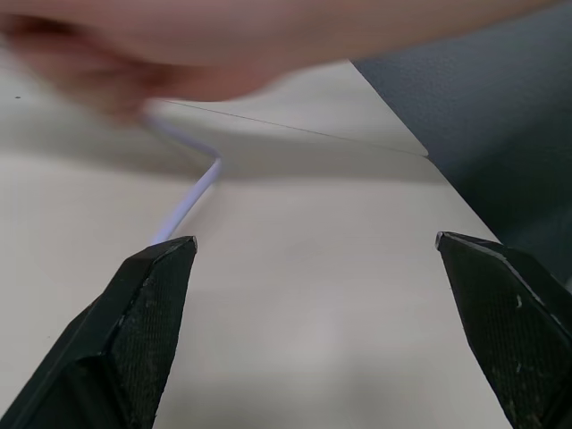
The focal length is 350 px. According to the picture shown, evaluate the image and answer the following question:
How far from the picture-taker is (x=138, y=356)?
0.065 metres

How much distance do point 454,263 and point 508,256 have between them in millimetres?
20

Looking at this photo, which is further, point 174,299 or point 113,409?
point 174,299

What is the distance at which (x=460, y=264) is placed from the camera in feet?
0.296

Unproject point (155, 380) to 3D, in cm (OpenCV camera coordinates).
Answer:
(-2.6, 3.4, 7.2)

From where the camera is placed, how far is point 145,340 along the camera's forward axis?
68 mm

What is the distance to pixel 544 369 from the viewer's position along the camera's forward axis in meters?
0.060

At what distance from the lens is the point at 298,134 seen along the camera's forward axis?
0.288 m

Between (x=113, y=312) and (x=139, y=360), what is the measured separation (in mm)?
11

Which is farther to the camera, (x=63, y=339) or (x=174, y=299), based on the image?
(x=174, y=299)

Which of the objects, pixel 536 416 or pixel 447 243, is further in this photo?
pixel 447 243

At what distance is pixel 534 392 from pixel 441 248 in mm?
44

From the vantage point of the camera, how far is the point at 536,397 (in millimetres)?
62

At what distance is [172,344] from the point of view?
0.083 metres

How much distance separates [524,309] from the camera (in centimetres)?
6.5

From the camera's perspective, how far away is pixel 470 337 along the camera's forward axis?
8.4cm

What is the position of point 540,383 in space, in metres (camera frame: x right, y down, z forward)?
(0.046, 0.030, 0.062)

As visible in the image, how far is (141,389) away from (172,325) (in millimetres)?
18

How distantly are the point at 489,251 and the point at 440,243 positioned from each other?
2.3 centimetres

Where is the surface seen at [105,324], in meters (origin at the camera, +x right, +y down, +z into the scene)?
(-0.030, 0.019, 0.060)
